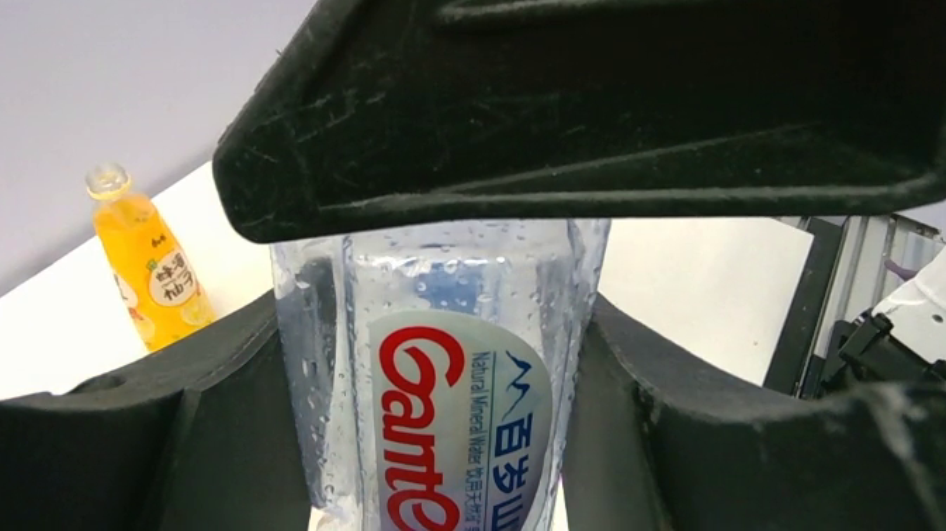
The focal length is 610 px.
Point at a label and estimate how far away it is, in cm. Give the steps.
Location: (460, 377)
Endpoints: (376, 420), (550, 420)
Size in the image = 550 - 376 = 174 px
Physical size ~ 2.5 cm
Depth = focal length * physical size / size in the image = 610 * 2.5 / 174 = 8.8 cm
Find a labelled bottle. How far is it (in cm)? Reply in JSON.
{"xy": [162, 292], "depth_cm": 51.6}
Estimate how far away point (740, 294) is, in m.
0.662
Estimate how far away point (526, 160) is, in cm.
7.1
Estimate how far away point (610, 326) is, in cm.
9.9
